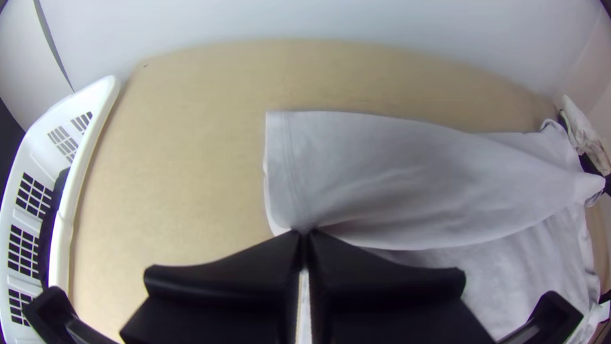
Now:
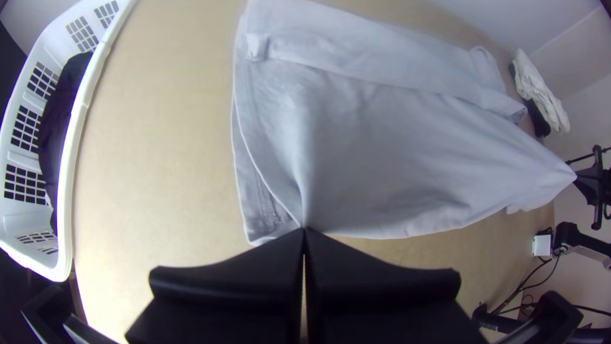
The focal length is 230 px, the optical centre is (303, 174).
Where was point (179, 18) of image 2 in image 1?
[160, 179]
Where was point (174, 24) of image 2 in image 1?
[154, 194]
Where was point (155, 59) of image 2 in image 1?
[136, 273]
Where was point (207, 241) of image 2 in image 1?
out of view
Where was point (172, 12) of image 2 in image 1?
[149, 164]
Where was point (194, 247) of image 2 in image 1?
out of view
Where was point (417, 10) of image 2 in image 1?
[483, 91]
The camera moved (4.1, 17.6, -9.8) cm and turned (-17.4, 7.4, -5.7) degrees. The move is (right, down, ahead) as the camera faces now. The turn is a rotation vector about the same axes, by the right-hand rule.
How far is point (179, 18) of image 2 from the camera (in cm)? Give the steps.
Match in image 1: (160, 179)
Lens distortion: too large to triangulate
Estimated depth: about 24.9 cm
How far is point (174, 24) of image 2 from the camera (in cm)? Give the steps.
Match in image 1: (154, 194)
Lens distortion: too large to triangulate
Estimated depth: about 24.5 cm
